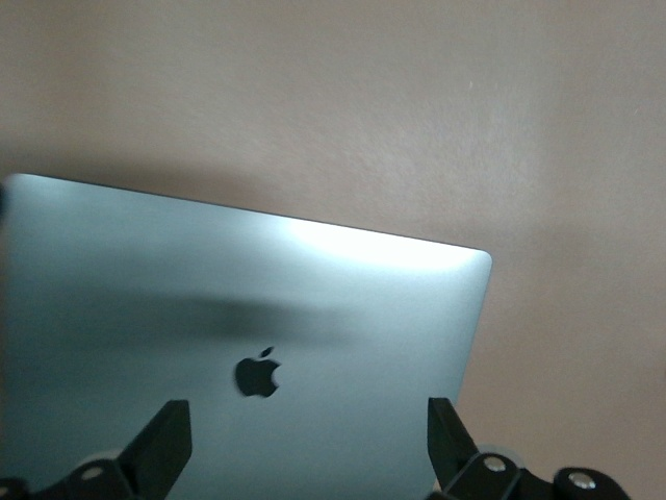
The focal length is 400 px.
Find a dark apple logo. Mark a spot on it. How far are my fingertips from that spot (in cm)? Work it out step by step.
Where the fingertips would meet: pixel (310, 407), depth ≈ 16.4 cm
Dark apple logo: pixel (258, 373), depth ≈ 27.1 cm
Ahead = object depth - fingertip depth = 27.1 - 16.4 = 10.7 cm
Right of the fingertips ≈ -4.2 cm
Down from the fingertips ≈ 1.8 cm
Distance = √(ahead² + right² + down²) = √(10.7² + (-4.2)² + 1.8²) = 11.6 cm
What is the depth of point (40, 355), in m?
0.25
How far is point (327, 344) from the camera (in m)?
0.28
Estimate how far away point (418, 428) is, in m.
0.30
